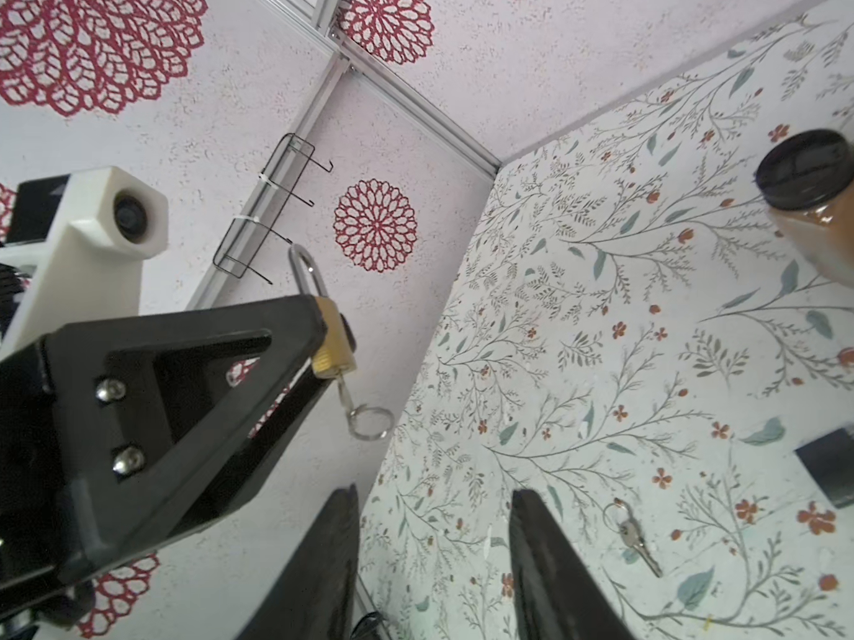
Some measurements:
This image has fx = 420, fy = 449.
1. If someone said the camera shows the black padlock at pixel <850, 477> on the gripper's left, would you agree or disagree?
disagree
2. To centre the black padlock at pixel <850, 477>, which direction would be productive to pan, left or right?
right
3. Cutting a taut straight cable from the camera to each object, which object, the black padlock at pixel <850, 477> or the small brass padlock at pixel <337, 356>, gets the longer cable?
the black padlock
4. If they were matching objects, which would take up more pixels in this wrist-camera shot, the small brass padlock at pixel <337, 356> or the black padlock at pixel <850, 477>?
the small brass padlock
